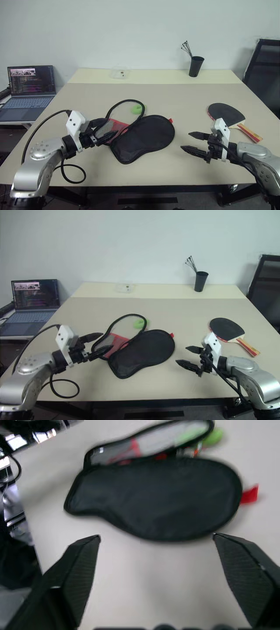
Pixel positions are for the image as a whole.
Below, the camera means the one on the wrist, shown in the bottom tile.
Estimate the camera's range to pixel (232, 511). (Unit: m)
Looks like 0.197 m.

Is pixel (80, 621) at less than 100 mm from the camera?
yep

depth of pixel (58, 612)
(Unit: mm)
Pixel (58, 612) sits about 60 mm away.

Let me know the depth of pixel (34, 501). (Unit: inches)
Estimated at 13.0 in.

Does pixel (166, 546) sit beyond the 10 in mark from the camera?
nope

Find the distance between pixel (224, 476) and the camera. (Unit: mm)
232 mm from the camera.

